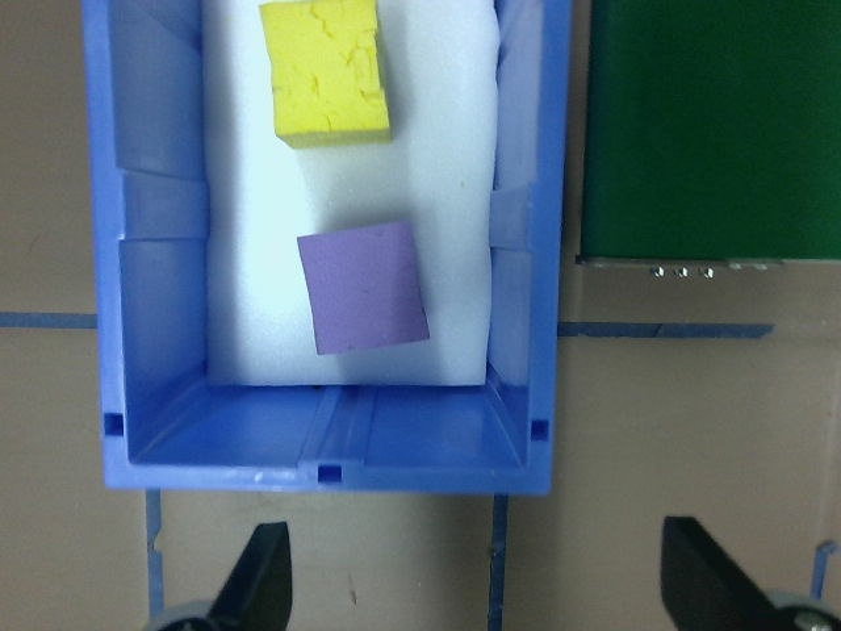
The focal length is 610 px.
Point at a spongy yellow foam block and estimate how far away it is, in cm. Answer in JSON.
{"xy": [329, 91], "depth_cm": 29.5}
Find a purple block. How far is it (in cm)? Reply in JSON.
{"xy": [360, 270], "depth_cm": 31.2}
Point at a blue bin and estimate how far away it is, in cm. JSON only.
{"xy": [176, 433], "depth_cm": 30.7}
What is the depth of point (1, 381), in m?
0.403
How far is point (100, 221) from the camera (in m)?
0.258
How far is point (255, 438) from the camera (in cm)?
30.5
